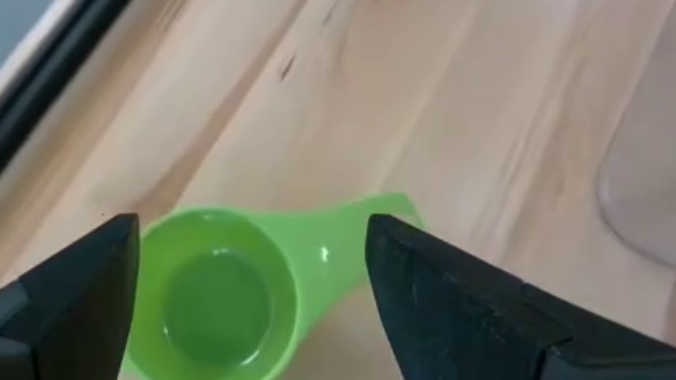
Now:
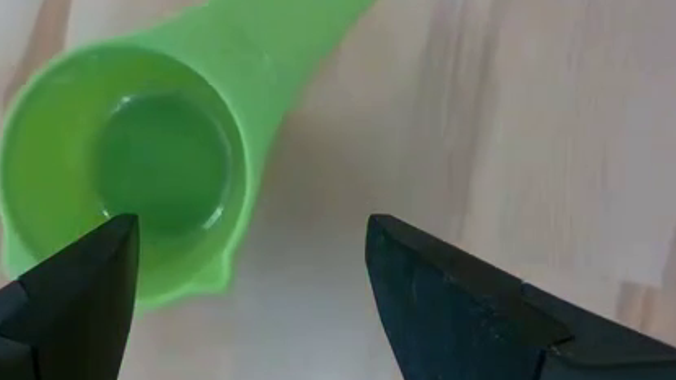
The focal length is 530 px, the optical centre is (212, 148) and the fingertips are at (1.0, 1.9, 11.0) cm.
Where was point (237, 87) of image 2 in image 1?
[301, 261]
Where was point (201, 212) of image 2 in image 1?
[241, 354]
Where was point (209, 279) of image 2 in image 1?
out of view
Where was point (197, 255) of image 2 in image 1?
out of view
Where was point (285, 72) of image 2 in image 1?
[336, 269]
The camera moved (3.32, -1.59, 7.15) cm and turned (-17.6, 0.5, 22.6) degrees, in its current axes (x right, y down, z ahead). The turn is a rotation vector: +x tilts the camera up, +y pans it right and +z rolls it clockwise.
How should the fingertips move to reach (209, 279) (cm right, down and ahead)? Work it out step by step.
In image 1: out of view, so can't triangulate
Depth ~ 15.2 cm
Right of the camera = (x - centre x) * depth / focal length = (209 - 212) * 15.2 / 530 = -0.1 cm
Down from the camera = (y - centre y) * depth / focal length = (279 - 148) * 15.2 / 530 = 3.8 cm
Offset = (right, down, depth) - fingertips = (-0.1, 3.8, 15.2) - (1.0, 1.9, 11.0) = (-1.1, 1.9, 4.2) cm
If I closed now, would that point be between the fingertips? no
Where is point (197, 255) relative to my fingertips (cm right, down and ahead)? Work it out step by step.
In image 1: out of view, so can't triangulate
Depth ~ 17.2 cm
Right of the camera = (x - centre x) * depth / focal length = (197 - 212) * 17.2 / 530 = -0.5 cm
Down from the camera = (y - centre y) * depth / focal length = (255 - 148) * 17.2 / 530 = 3.5 cm
Offset = (right, down, depth) - fingertips = (-0.5, 3.5, 17.2) - (1.0, 1.9, 11.0) = (-1.5, 1.6, 6.2) cm
If I closed now, would that point be between the fingertips? no
